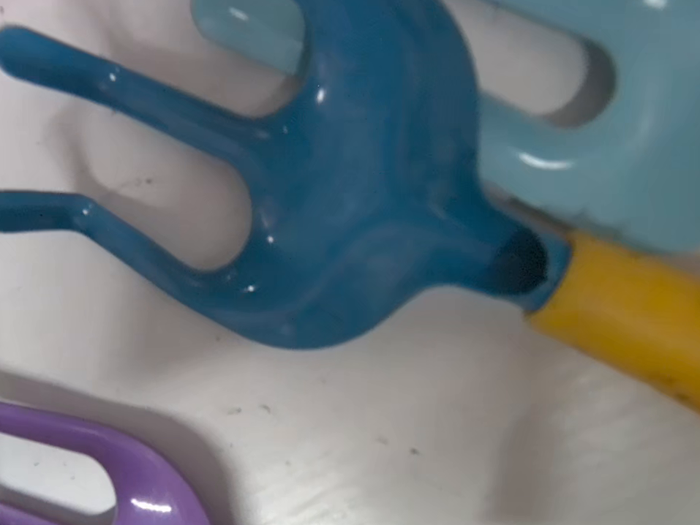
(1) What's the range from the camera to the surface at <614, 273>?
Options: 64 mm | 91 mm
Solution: 91 mm
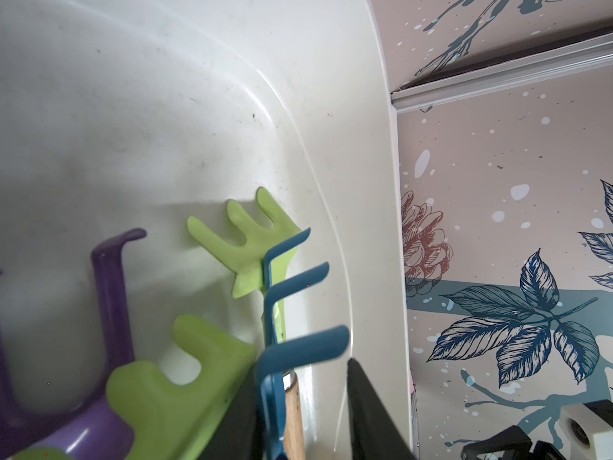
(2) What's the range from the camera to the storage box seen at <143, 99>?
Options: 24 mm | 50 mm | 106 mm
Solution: 106 mm
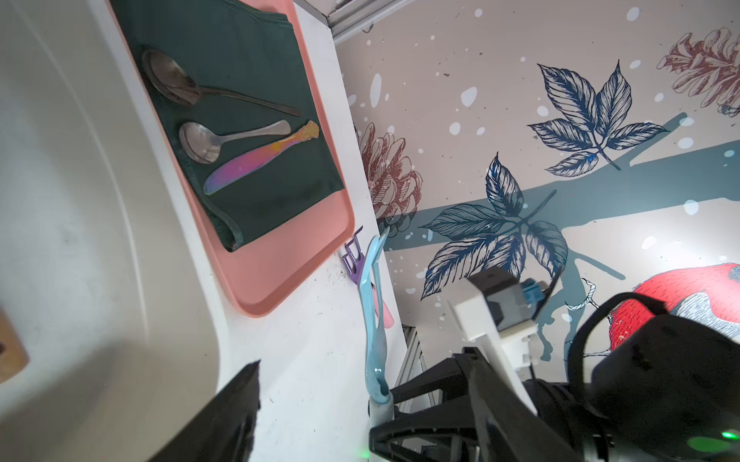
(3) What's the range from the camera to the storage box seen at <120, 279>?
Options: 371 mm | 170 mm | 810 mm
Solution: 170 mm
